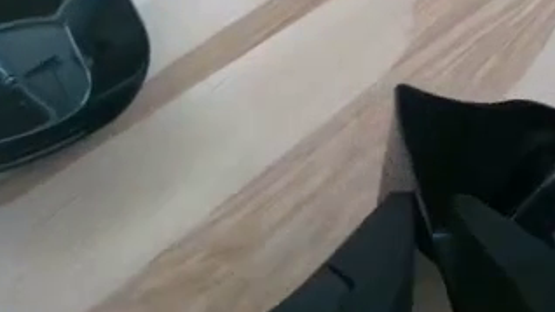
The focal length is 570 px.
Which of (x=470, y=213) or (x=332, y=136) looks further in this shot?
(x=332, y=136)

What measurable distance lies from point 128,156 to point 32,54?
0.048 metres

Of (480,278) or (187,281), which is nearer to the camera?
(480,278)

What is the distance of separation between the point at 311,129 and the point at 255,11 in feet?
0.207

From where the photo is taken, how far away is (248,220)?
218 mm

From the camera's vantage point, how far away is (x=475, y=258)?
8.4 cm

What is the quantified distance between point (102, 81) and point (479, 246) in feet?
0.534

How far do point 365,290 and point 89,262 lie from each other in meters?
0.155

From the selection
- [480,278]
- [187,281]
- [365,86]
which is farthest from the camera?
[365,86]

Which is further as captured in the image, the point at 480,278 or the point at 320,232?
the point at 320,232

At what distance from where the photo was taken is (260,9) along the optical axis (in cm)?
26.0

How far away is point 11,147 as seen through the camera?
0.199 meters

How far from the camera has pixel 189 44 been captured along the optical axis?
0.246m

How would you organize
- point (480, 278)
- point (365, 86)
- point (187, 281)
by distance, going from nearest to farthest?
point (480, 278) → point (187, 281) → point (365, 86)

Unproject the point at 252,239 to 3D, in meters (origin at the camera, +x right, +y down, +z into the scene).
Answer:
(-0.008, 0.030, 0.215)

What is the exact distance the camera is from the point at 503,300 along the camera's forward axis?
0.072 meters

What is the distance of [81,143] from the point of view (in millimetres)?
221

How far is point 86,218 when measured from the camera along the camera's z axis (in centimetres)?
21.0

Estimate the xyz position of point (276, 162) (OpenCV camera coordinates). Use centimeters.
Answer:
(0.1, 0.3, 22.9)

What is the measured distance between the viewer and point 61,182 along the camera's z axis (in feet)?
0.703

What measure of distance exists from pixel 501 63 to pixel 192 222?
167mm

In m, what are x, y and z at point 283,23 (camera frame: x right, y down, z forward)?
(0.003, -0.060, 0.258)
